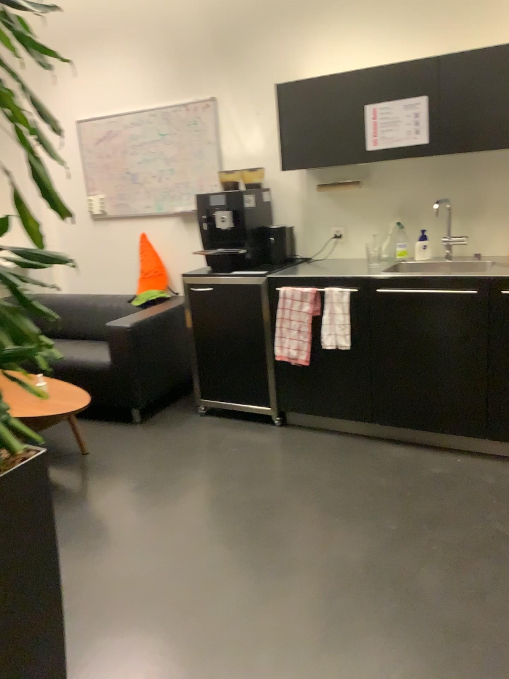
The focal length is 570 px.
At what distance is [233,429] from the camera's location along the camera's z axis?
10.9ft

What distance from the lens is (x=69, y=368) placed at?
3.61 m

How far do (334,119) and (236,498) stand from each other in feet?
6.39

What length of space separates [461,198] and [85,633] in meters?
2.69

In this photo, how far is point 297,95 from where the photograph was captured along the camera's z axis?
119 inches

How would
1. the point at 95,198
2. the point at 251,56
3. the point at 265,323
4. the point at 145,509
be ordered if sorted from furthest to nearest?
the point at 95,198 > the point at 251,56 > the point at 265,323 > the point at 145,509

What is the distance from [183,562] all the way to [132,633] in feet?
1.19

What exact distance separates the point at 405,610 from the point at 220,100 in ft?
9.89

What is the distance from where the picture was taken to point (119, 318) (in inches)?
133

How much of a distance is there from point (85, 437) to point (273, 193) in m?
1.88

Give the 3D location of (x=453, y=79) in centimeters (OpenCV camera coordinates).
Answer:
(93, -118, 264)

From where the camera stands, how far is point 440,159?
306 cm

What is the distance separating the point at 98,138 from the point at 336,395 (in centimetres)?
256

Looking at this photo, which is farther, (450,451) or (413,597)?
(450,451)

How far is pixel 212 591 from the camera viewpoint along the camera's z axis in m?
1.99

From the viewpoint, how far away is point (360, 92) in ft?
9.35

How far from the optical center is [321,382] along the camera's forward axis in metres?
3.09

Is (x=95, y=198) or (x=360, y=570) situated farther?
(x=95, y=198)

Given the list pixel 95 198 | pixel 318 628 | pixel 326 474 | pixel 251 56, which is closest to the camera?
pixel 318 628

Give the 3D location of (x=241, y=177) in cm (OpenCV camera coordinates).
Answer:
(-7, -93, 342)

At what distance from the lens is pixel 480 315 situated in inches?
102

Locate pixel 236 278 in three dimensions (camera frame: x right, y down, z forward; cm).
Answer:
(-10, -30, 317)
